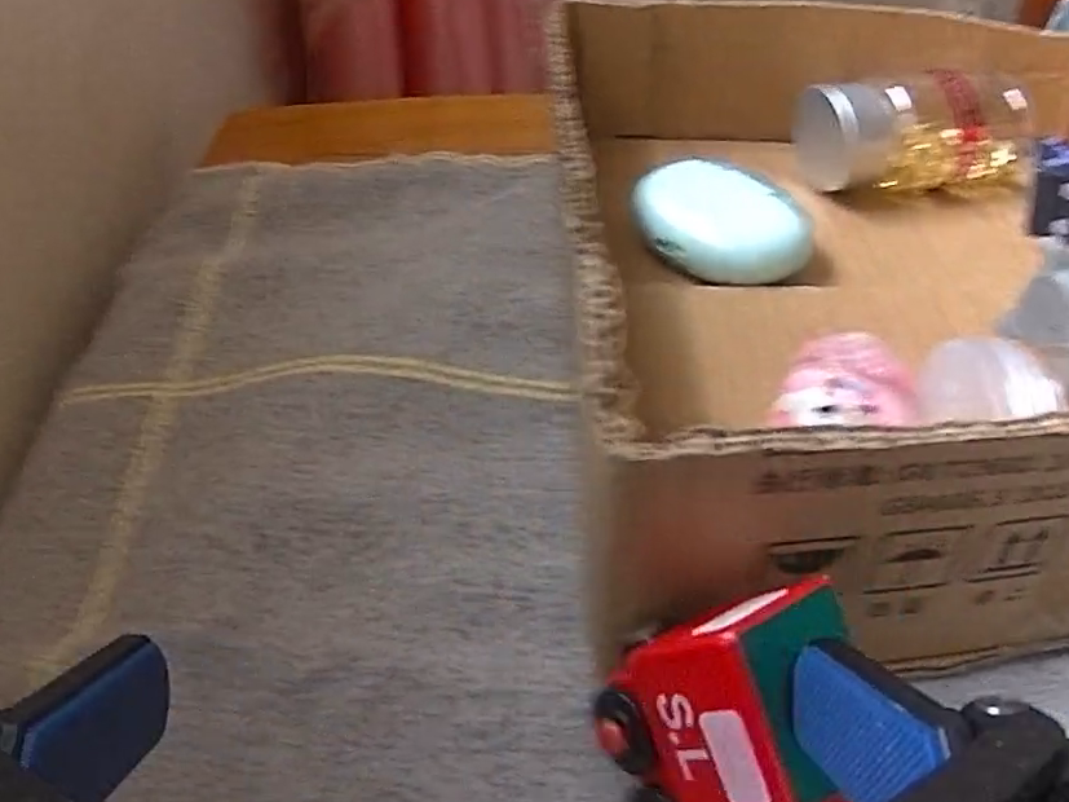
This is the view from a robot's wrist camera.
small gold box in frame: N
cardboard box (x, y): (x=1010, y=533)
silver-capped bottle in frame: Y
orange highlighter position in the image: not in the image
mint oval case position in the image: (x=721, y=223)
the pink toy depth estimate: 21.4 centimeters
